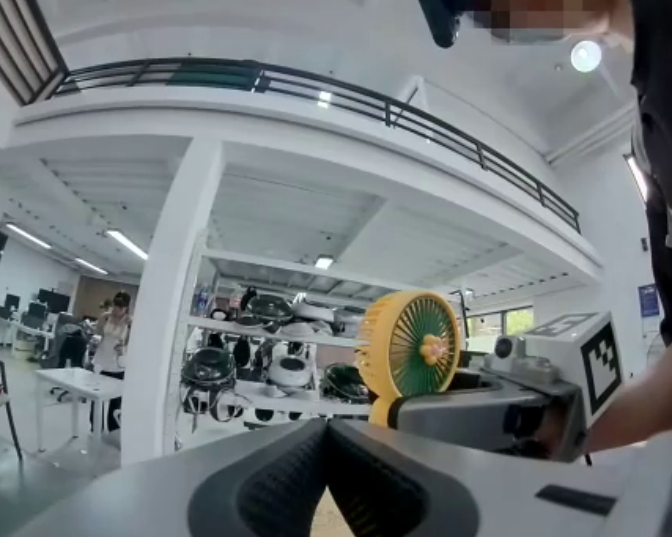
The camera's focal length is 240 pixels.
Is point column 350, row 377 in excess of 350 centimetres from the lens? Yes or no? No.
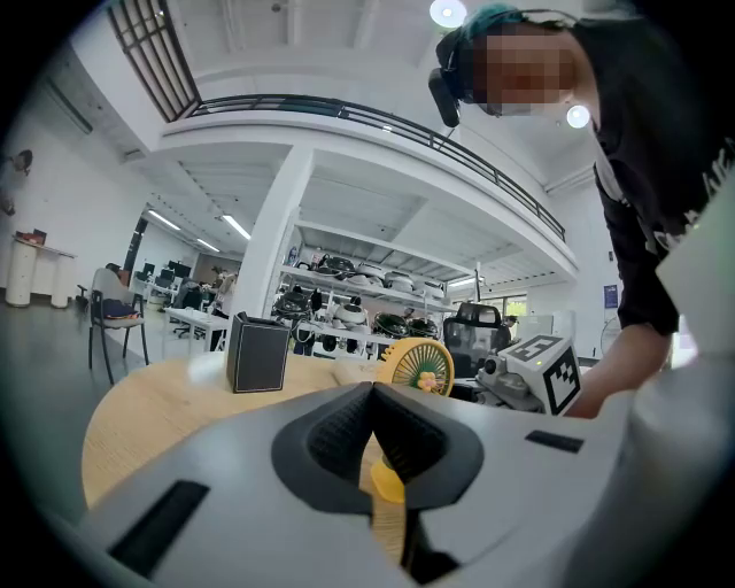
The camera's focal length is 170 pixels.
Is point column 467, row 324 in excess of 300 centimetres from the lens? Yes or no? No.
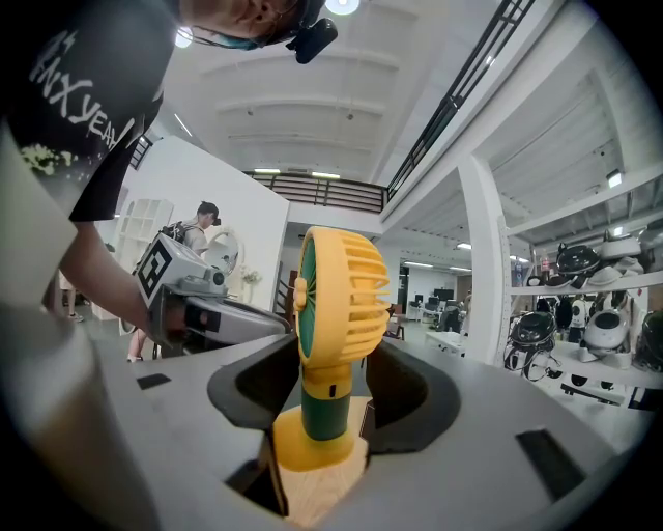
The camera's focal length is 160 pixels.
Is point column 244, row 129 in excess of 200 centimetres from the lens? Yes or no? Yes.
